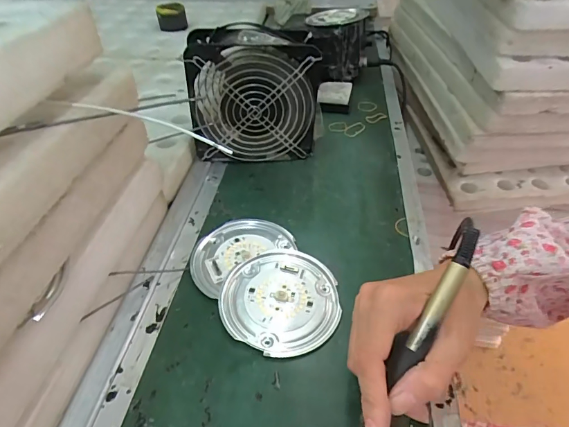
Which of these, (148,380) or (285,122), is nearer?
(148,380)

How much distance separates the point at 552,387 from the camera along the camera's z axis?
1.062 meters

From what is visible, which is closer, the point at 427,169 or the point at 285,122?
the point at 285,122

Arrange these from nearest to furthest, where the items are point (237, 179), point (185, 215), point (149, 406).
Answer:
point (149, 406) → point (185, 215) → point (237, 179)

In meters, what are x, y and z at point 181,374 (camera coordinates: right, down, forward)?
(-0.081, 0.127, 0.303)

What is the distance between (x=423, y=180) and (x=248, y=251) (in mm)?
497

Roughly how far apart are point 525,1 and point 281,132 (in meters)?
0.348

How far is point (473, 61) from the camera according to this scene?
607mm

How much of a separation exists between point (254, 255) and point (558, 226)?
257 millimetres

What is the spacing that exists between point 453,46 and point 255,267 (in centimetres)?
56.7

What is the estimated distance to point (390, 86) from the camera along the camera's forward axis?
0.679 m

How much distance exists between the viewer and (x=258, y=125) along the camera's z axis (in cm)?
47.2

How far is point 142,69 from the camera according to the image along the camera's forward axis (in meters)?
0.696

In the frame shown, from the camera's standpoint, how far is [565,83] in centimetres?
52.1

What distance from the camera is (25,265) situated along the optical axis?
0.232 m

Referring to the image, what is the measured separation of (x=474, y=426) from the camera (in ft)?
1.326

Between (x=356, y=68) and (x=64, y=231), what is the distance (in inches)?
22.13

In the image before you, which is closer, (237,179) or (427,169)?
(237,179)

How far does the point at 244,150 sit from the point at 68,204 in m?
0.266

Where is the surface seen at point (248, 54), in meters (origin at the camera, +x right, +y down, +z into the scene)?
(-0.039, -0.170, 0.412)

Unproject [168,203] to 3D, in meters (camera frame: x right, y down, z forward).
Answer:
(-0.135, -0.012, 0.448)

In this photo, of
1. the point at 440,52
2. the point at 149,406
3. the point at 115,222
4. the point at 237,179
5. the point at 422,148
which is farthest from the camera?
the point at 422,148

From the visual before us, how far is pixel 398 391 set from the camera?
222 mm
